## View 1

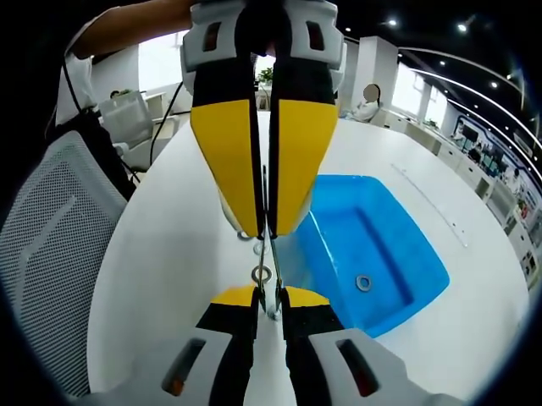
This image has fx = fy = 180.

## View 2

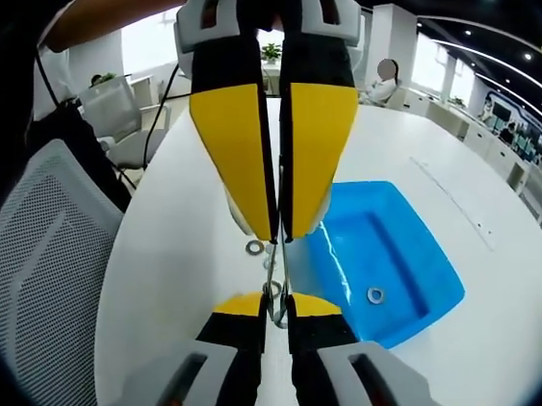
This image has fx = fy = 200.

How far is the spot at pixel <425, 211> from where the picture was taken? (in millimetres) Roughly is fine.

259

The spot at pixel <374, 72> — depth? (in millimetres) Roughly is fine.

3136

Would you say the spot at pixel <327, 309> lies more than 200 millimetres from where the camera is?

No.

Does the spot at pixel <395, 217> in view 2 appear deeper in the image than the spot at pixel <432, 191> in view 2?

No.

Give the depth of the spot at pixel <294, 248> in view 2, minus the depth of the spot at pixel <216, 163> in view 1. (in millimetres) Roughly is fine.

162

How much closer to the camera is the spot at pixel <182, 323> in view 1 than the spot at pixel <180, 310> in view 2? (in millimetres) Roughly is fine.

44

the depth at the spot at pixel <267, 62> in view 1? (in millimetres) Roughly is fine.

2523

